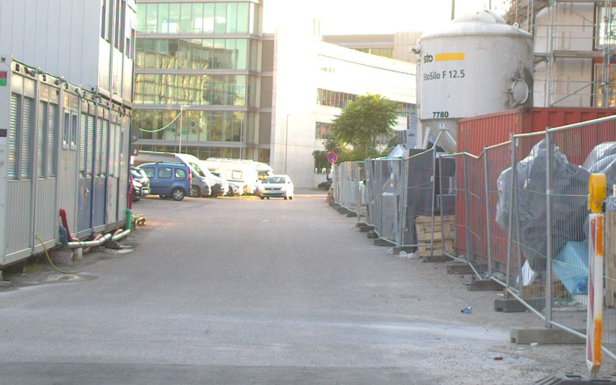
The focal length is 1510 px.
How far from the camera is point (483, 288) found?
68.4 feet

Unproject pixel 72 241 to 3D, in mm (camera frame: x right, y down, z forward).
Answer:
(-3942, 814, 25273)

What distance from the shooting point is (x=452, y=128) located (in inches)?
1278

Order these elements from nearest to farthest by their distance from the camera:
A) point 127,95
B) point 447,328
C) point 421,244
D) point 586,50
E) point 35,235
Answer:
1. point 447,328
2. point 35,235
3. point 421,244
4. point 127,95
5. point 586,50

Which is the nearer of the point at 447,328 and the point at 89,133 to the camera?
the point at 447,328

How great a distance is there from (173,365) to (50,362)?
39.5 inches

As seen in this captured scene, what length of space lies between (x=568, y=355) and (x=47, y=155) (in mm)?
11238

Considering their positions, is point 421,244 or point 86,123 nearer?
point 86,123

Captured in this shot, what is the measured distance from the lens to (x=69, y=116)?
24814mm

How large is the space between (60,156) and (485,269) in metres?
6.94

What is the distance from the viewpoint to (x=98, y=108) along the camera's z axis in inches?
1104

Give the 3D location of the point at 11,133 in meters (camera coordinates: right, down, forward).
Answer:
(-3.98, -0.78, 20.21)

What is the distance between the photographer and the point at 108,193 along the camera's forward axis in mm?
30232

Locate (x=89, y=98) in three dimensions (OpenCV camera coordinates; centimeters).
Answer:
(-393, -168, 2709)

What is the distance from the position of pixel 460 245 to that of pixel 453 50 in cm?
474

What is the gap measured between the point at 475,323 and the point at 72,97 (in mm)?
10616

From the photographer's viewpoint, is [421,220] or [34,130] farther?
[421,220]

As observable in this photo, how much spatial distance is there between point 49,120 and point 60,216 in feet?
7.15

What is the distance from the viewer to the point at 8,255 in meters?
20.3

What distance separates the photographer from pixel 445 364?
12571mm

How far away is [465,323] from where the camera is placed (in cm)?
1647

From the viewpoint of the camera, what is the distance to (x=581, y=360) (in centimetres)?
1293

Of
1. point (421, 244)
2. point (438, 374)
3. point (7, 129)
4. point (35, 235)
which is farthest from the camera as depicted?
point (421, 244)
